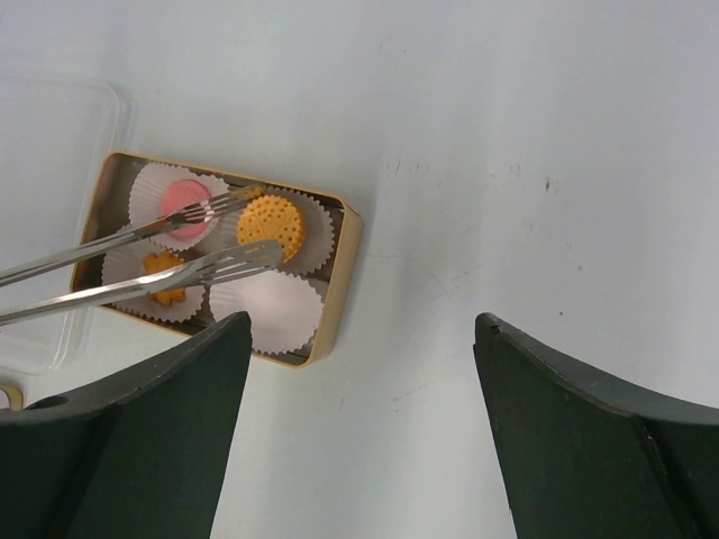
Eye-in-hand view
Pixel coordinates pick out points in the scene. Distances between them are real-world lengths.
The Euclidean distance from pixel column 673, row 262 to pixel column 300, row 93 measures 29.2 centimetres.
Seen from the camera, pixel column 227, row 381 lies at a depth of 12.4 centimetres.
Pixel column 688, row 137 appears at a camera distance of 28.7 centimetres.
